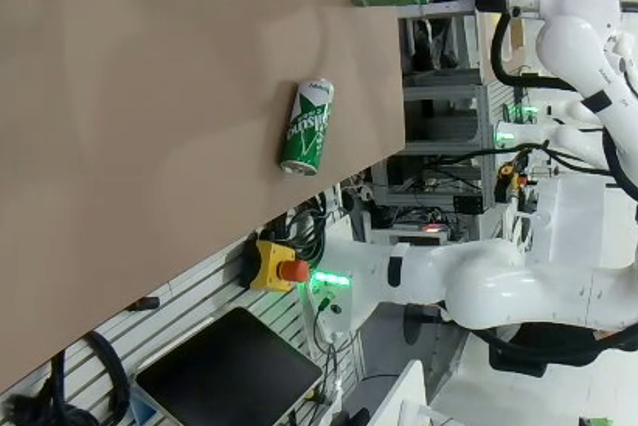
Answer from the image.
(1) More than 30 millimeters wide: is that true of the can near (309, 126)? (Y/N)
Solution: Y
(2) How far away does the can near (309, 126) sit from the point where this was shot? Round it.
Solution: Maybe 73 centimeters.
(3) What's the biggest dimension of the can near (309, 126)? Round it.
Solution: 14 centimeters, roughly.
